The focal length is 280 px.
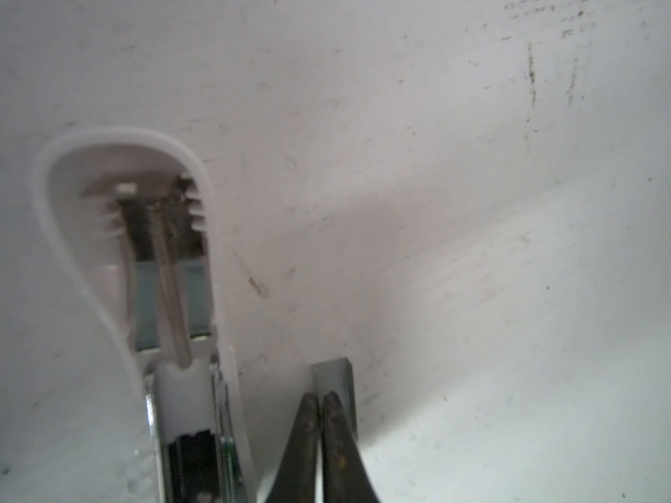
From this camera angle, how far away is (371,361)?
10.3 cm

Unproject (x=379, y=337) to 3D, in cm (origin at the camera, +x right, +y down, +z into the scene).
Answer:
(1.5, 2.9, 10.3)

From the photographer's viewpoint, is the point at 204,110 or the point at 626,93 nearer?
the point at 204,110

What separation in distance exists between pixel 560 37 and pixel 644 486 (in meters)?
0.198

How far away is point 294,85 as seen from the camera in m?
0.086

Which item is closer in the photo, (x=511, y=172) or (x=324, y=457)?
(x=324, y=457)

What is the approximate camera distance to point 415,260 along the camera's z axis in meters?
0.103

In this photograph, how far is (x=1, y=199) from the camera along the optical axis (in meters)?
0.067

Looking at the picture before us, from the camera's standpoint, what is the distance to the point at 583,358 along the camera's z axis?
0.130 metres

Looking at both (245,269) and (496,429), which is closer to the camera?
(245,269)

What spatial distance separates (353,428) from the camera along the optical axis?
0.103 meters

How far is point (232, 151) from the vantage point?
83 mm

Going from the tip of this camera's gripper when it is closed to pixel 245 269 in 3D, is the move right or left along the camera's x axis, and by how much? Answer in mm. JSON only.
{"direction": "left", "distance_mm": 22}

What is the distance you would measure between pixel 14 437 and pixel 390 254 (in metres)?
0.120

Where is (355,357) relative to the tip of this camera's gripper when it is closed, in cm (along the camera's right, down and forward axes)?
(1.3, -1.4, 0.6)

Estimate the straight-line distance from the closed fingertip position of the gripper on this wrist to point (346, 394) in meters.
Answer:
0.012

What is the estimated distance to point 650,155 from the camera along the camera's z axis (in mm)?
132

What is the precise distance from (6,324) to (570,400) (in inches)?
7.94

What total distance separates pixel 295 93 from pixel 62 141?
65mm

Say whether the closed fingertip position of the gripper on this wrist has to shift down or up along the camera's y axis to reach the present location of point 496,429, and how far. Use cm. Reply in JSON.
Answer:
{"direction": "down", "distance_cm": 1.8}

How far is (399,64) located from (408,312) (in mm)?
80

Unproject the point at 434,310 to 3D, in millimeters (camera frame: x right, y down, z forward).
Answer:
(36, 20, 107)

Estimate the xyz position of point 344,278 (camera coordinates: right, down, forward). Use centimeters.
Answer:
(0.3, 0.9, 9.7)

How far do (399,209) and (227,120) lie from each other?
0.061 meters

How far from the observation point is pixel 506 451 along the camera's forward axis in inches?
4.82
